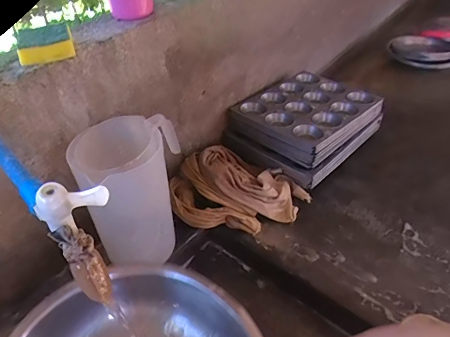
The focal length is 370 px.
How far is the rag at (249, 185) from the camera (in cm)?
80.9
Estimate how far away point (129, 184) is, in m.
0.596
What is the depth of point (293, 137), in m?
0.889
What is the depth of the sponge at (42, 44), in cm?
54.4
